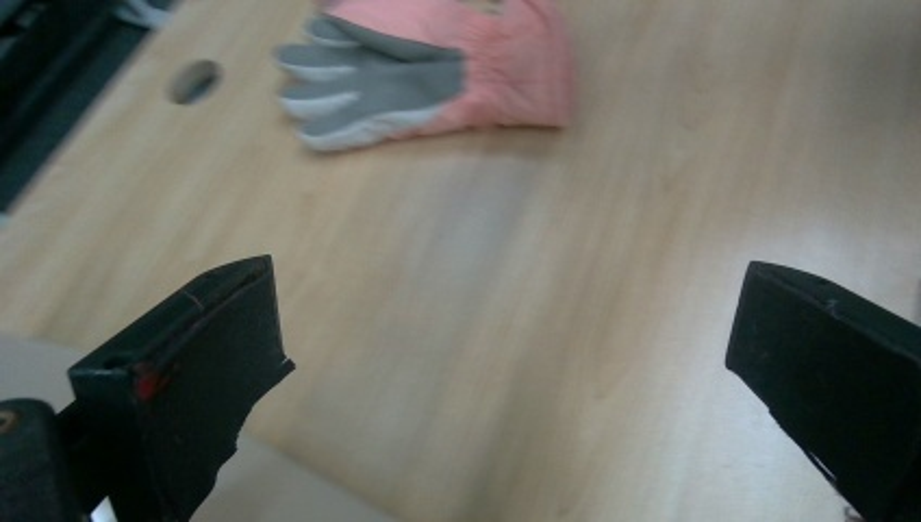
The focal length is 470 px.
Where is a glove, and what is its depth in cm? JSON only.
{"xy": [439, 70], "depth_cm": 29.8}
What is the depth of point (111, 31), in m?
1.49
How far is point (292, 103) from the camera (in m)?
0.33
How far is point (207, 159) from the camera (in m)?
0.36
